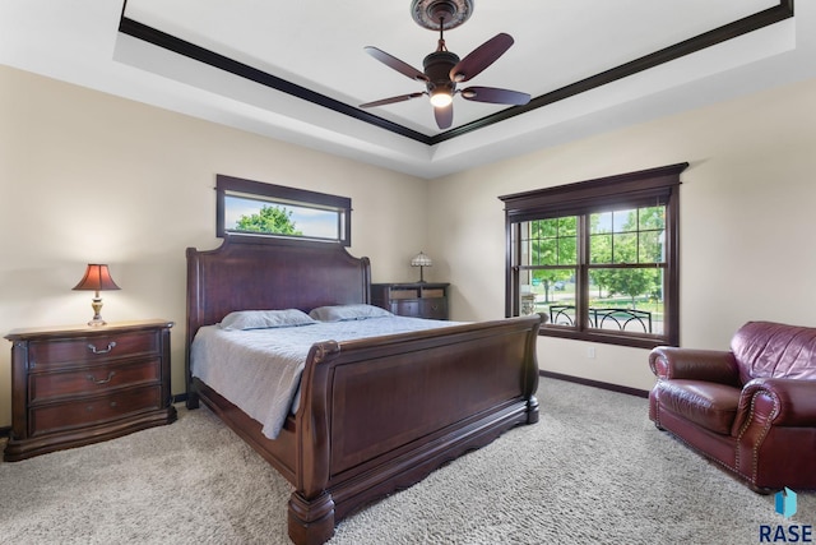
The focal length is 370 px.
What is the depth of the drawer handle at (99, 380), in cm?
276.6
